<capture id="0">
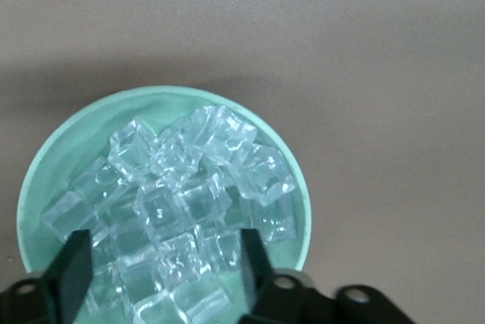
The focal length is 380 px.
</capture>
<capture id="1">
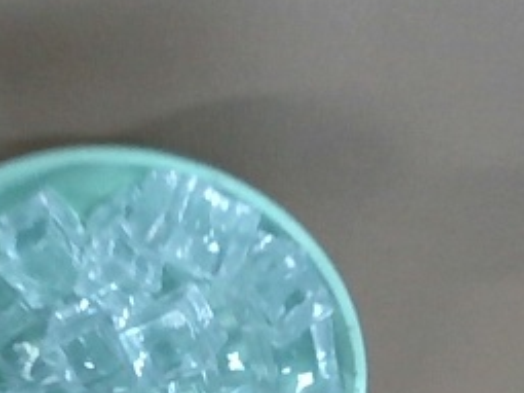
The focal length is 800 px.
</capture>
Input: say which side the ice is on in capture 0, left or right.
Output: left
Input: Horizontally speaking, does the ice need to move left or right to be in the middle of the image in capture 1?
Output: right
